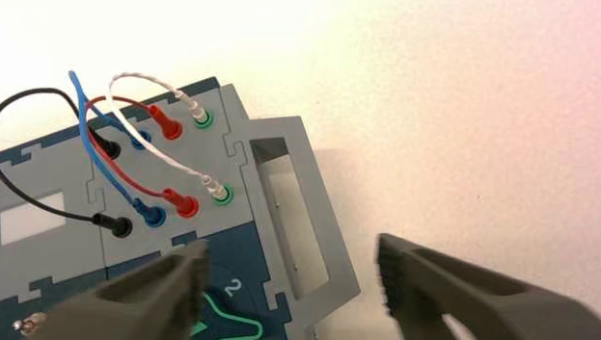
Operator: Tell me the distance between the spot at pixel 415,30 and the gray handle near 295,213. In cm, please. No need to be exact.
Robot: Around 19 cm.
